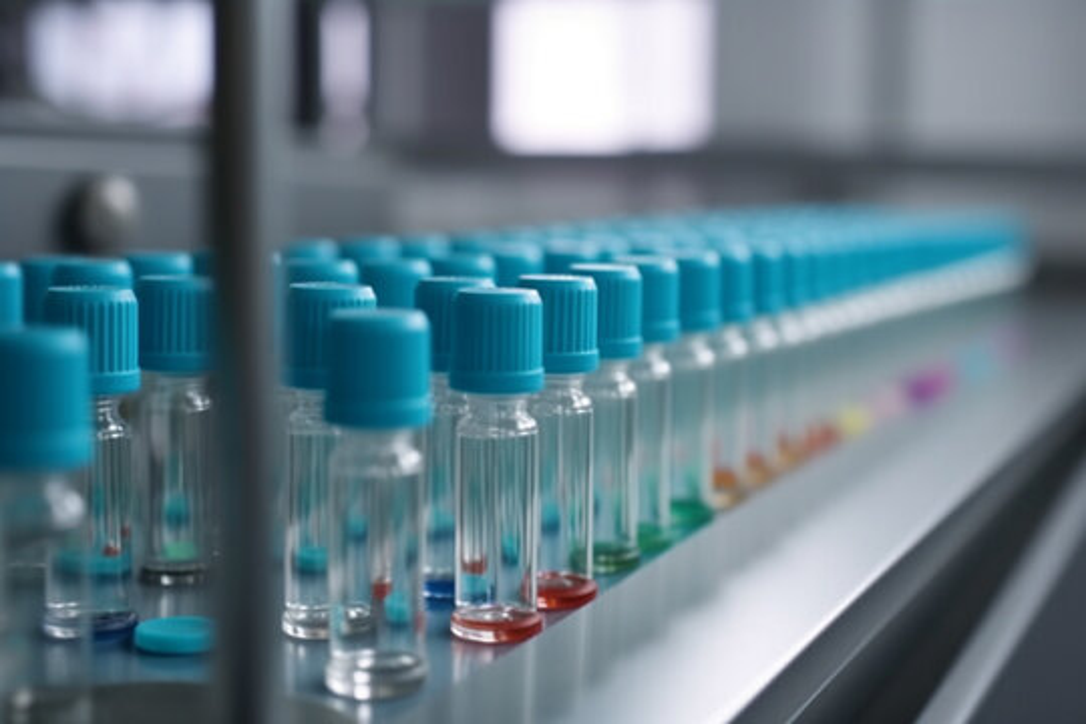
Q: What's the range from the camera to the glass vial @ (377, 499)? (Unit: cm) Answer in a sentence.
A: The image puts the glass vial @ (377, 499) at a depth of 26.9 cm.
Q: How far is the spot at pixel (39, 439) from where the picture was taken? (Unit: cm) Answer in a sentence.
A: The distance from the camera to the spot at pixel (39, 439) comes out to 23.1 cm.
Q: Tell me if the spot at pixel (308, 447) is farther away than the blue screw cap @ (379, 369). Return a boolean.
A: true
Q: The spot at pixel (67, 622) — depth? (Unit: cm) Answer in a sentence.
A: From where the picture was taken, the spot at pixel (67, 622) is about 27.9 cm away.
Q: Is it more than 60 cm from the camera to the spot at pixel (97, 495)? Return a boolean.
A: false
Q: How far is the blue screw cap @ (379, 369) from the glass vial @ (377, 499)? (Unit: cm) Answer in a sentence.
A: The direct distance between the blue screw cap @ (379, 369) and the glass vial @ (377, 499) works out to 2.3 cm.
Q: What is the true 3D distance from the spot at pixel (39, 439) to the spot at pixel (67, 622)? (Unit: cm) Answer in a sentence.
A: The distance separating the spot at pixel (39, 439) and the spot at pixel (67, 622) is roughly 5.5 cm.
